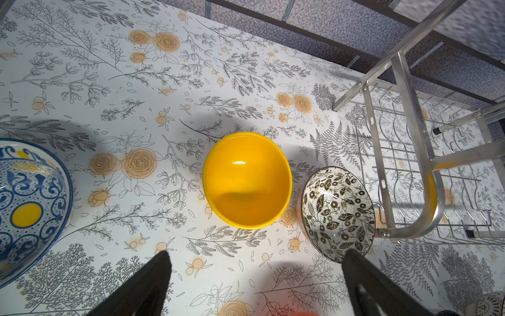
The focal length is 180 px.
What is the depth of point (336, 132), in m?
0.358
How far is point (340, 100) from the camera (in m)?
0.353
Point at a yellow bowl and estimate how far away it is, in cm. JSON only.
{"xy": [247, 181], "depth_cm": 25.8}
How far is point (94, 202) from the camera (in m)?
0.210
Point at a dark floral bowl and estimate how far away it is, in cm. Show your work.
Location: (338, 213)
Edges: (303, 225), (371, 202)
Apparent size = √((371 − 303)² + (225 − 202)²) = 72 px
Actual size ≈ 10.4 cm
Depth = focal length × actual size ÷ apparent size = 180 × 10.4 ÷ 72 = 26.0 cm
